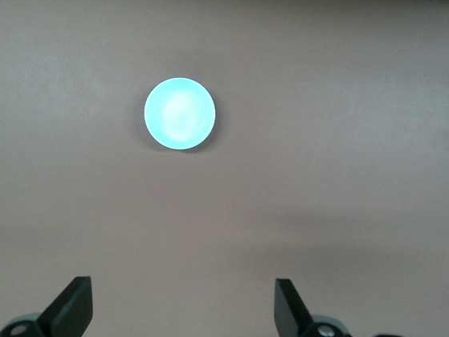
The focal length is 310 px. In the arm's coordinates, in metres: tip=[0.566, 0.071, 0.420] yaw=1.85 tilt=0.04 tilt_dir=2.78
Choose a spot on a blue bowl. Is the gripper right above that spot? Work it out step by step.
Blue bowl: pixel (181, 113)
Spot straight below the gripper: (194, 184)
Error right in the image ≈ -0.021 m
Error up in the image ≈ 0.131 m
Image right, in the arm's axes = (cos(yaw), sin(yaw)) = (cos(1.85), sin(1.85)) = (-0.276, 0.961)
Image up, in the arm's axes = (-sin(yaw), cos(yaw)) = (-0.961, -0.276)
Move = error right · image right + error up · image up = -0.021 · (-0.276, 0.961) + 0.131 · (-0.961, -0.276) = (-0.120, -0.056) m
New position = tip + move = (0.566, 0.071) + (-0.120, -0.056) = (0.446, 0.015) m
Distance to move = √((-0.120)² + (-0.056)²) = 0.132 m
Lined up (within 0.02 m)? 0.132 ≥ 0.02, so no
